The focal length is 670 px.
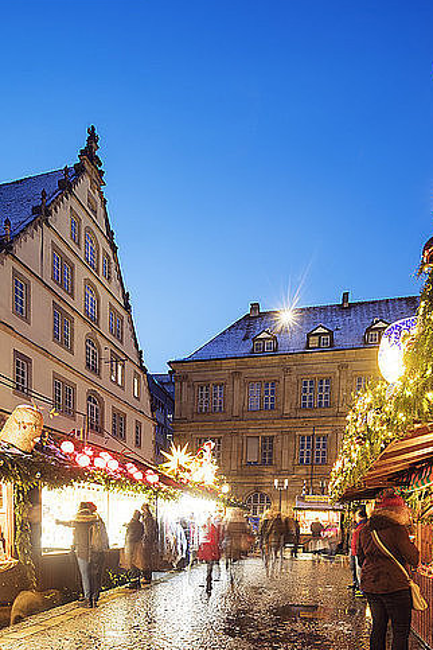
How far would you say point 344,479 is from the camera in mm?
11447

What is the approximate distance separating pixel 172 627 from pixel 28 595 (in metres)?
2.53

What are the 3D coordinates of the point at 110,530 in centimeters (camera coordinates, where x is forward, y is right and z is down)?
(1588, -247, 481)

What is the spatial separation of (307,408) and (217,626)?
34.1 m

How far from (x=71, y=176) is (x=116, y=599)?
17.2 metres

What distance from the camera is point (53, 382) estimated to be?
22.7 m

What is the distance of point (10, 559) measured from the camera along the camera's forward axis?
35.2 ft

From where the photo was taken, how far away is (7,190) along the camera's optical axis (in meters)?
26.9

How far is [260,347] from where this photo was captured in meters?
46.6

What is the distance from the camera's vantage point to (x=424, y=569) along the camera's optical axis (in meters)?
9.35

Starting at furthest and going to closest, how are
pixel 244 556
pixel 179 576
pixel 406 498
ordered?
pixel 244 556 > pixel 179 576 > pixel 406 498

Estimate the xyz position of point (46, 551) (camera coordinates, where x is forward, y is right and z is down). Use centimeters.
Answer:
(1217, -305, 405)

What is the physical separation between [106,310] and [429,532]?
65.1 feet

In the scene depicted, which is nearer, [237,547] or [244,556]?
[237,547]

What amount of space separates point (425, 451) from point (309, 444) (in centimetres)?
3716

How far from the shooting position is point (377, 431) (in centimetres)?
659

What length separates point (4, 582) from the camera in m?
10.3

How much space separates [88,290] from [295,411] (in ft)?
70.9

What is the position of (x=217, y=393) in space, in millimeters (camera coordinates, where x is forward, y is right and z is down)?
(46979, 45, 4777)

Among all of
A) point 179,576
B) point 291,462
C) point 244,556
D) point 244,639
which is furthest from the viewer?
point 291,462

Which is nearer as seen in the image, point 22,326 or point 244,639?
point 244,639

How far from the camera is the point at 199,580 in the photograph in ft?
58.0

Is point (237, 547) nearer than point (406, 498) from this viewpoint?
No
